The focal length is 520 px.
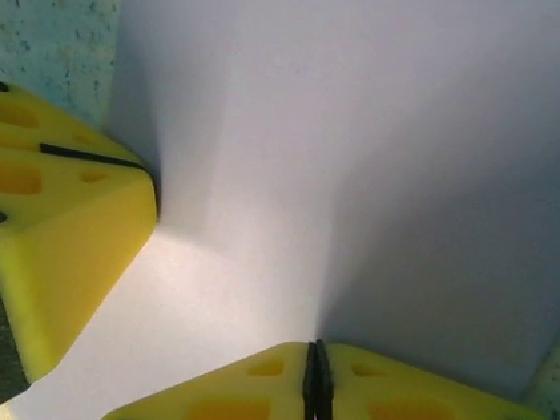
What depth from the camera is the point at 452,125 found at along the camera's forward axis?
69 millimetres

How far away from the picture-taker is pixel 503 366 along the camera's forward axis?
0.242 feet

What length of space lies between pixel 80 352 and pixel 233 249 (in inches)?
3.16

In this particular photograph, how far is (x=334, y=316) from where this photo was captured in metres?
0.092

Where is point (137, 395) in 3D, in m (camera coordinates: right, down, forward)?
(-0.037, 0.049, 0.142)

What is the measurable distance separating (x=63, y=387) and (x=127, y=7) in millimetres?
123

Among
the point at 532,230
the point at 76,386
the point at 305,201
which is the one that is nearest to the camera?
the point at 532,230

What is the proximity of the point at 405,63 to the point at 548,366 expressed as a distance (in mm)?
46

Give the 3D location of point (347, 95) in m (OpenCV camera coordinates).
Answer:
(0.010, -0.018, 0.078)

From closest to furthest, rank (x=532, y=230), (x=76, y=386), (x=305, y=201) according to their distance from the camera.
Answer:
(x=532, y=230) → (x=305, y=201) → (x=76, y=386)

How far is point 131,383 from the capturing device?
0.470ft

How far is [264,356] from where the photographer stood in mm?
84

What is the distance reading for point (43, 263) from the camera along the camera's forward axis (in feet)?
0.278

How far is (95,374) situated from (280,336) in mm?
78

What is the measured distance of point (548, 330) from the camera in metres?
0.068

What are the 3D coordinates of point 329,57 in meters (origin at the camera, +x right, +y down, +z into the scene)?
(0.008, -0.024, 0.079)

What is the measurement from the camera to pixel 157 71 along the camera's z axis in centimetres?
10.5

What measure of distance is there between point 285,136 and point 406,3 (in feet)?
0.098

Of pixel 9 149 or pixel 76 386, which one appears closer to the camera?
pixel 9 149

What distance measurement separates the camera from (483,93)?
6.5cm

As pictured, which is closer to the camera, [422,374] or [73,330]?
[422,374]

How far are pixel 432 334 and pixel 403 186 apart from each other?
23mm

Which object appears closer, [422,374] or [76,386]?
[422,374]
